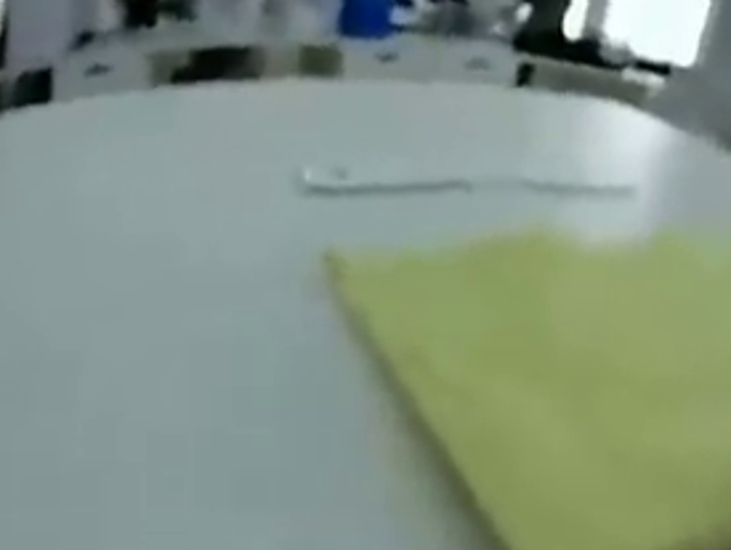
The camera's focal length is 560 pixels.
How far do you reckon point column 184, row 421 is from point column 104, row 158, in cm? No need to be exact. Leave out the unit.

40

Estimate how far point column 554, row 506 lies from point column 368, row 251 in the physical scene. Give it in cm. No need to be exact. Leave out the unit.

20

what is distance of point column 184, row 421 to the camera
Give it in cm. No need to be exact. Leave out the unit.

19

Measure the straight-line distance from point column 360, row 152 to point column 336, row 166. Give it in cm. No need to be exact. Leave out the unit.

5

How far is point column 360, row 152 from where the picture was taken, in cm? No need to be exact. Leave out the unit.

50

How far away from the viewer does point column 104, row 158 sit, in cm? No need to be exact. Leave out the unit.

50

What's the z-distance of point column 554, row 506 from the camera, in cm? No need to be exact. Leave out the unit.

14

